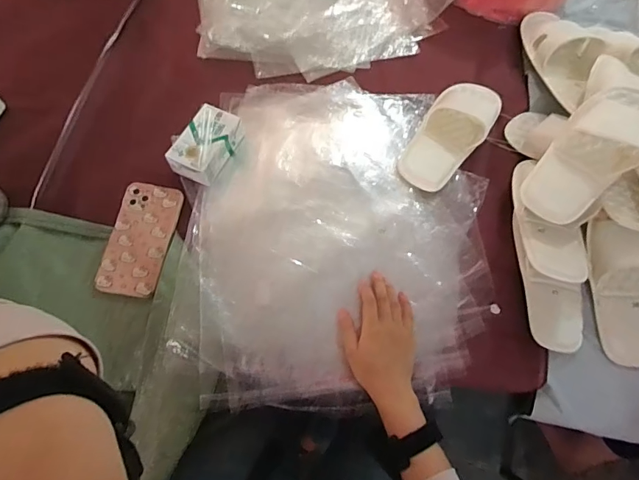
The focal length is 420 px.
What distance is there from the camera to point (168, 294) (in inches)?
21.11

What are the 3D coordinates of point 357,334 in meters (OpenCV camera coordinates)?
(0.048, 0.121, 0.542)

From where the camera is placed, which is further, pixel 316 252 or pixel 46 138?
pixel 46 138

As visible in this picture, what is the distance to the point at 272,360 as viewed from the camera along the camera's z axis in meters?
0.528

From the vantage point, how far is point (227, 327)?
0.528 metres

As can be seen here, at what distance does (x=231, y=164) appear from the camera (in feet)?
2.081

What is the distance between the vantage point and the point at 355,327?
547mm

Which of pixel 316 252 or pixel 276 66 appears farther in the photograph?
pixel 276 66

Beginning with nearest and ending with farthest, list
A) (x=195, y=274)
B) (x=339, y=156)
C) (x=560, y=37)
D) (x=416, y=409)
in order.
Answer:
(x=416, y=409) < (x=195, y=274) < (x=339, y=156) < (x=560, y=37)

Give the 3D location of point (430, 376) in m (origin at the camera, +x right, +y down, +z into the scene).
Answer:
(0.142, 0.175, 0.544)

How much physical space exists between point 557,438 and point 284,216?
781 mm

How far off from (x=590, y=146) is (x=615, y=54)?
0.769 feet

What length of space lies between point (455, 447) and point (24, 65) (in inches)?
45.79

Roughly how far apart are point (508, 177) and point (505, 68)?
0.731 feet

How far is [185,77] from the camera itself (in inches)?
26.77

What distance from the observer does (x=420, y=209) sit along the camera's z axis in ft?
2.023

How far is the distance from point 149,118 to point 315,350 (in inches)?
16.58

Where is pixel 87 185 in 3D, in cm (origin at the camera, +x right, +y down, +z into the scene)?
(-32.9, -7.8, 60.1)

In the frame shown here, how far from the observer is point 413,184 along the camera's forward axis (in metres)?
0.630

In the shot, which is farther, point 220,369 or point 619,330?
point 619,330

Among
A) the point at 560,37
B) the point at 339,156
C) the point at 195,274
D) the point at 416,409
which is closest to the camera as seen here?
the point at 416,409

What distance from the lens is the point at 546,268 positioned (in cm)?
54.1

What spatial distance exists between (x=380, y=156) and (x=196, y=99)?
301mm
